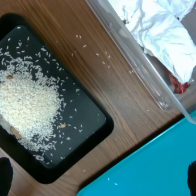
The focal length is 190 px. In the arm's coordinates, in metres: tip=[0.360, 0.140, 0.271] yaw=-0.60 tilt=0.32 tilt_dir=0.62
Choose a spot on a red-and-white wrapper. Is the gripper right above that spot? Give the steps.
Red-and-white wrapper: at (179, 84)
Spot straight below the gripper: (85, 97)
Gap right in the picture ≈ 0.167 m
Gap up in the picture ≈ 0.029 m
Picture right, in the arm's axes = (cos(yaw), sin(yaw)) = (cos(-0.60), sin(-0.60)) = (0.825, -0.565)
Picture up, in the arm's axes = (-sin(yaw), cos(yaw)) = (0.565, 0.825)
Move = gap right · picture right + gap up · picture up = 0.167 · (0.825, -0.565) + 0.029 · (0.565, 0.825) = (0.154, -0.070) m
Target = tip + move = (0.360, 0.140) + (0.154, -0.070) = (0.514, 0.070) m
Length of the move = √(0.154² + (-0.070)²) = 0.169 m
Lined up (within 0.02 m)? 0.169 ≥ 0.02, so no
